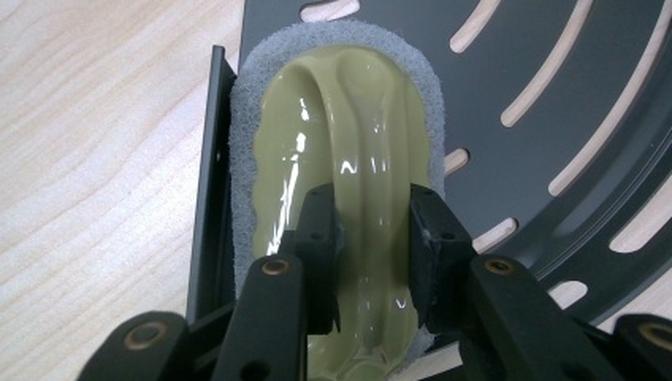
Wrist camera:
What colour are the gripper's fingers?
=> The gripper's fingers are black.
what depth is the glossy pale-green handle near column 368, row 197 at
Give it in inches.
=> About 3.5 inches
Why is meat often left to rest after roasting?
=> Resting helps the meat keep its juices when it is cut.
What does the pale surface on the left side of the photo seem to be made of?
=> Wood or wood-look laminate
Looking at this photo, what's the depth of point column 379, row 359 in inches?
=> About 3.7 inches
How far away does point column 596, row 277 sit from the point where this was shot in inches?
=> About 5.7 inches
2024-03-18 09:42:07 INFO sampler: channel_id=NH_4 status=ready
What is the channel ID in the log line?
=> NH_4
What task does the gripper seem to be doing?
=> Holding or using a scrubber
